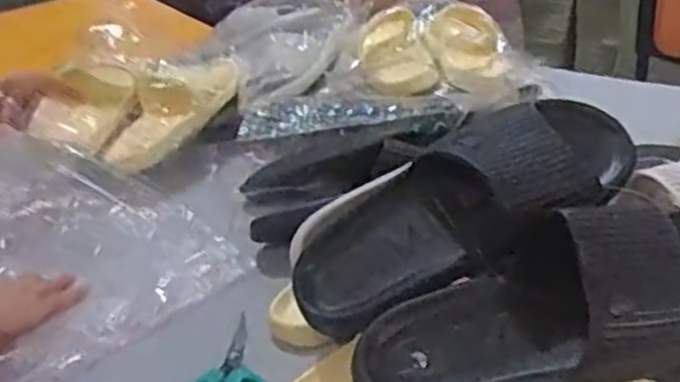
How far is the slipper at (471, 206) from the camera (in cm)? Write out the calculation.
Edges: (293, 274), (587, 108)
True span across the line of sight: about 24.7 cm
Apparent span = sqrt((587 - 293)^2 + (274 - 108)^2) = 338 px
Focal length: about 800 px
Distance from the camera = focal length * true span / apparent span = 800 * 24.7 / 338 = 58.5 cm
